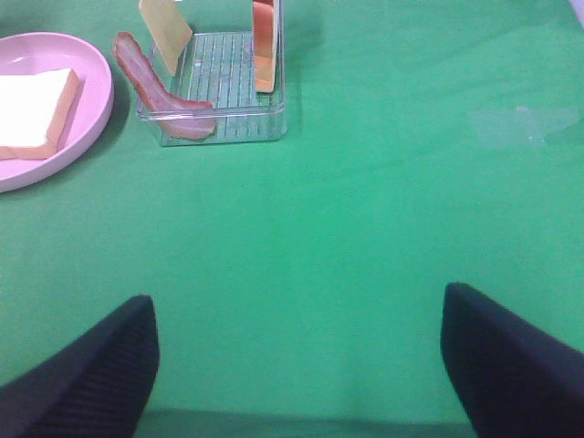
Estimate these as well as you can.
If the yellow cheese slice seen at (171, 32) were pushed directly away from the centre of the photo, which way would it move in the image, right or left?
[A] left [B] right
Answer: [A] left
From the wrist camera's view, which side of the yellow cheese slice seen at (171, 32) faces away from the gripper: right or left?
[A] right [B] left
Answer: [B] left
